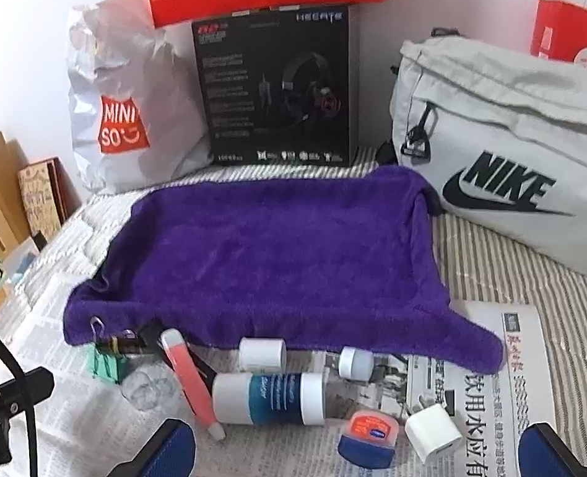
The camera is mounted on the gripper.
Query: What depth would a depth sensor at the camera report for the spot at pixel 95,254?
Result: Roughly 45.7 cm.
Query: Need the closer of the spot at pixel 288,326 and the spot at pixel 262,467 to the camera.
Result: The spot at pixel 262,467.
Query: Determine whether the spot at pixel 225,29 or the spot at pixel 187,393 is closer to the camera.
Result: The spot at pixel 187,393.
